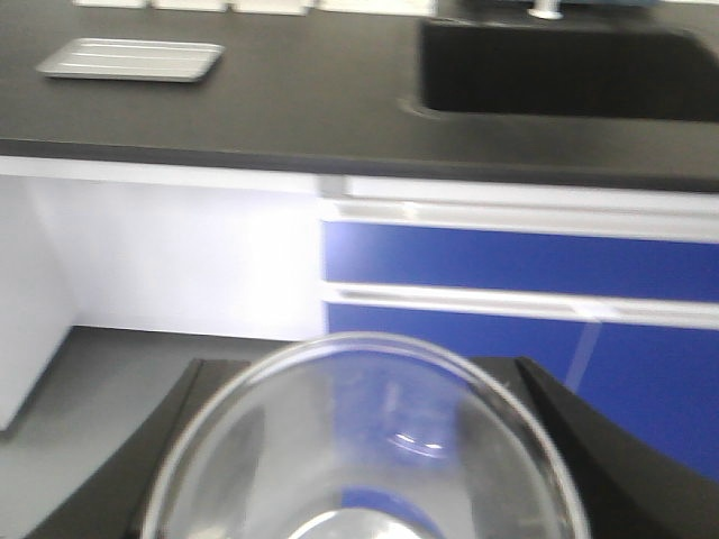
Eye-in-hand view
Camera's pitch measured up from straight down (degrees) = 49°
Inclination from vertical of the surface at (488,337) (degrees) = 4°
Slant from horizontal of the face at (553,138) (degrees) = 0°
